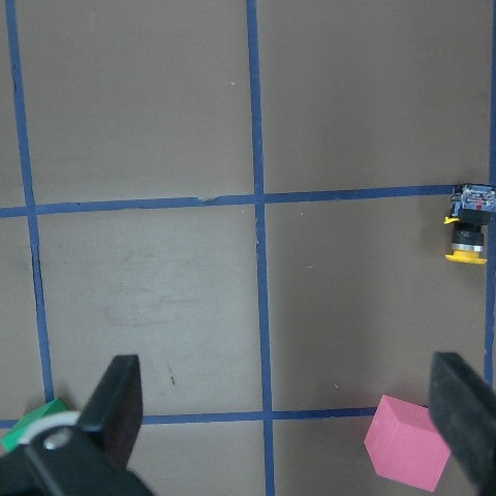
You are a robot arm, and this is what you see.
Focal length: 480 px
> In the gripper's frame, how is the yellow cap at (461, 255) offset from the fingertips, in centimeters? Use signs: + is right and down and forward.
+18.7, +3.5, +31.5
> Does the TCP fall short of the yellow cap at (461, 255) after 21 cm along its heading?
Yes
